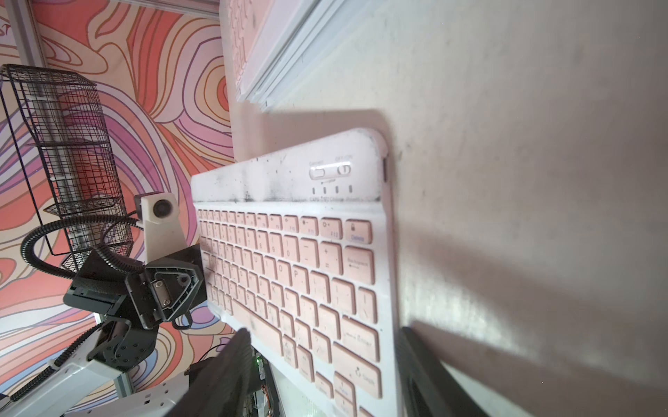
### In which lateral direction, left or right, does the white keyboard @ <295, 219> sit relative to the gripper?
left

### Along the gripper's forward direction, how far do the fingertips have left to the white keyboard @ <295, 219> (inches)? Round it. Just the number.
2

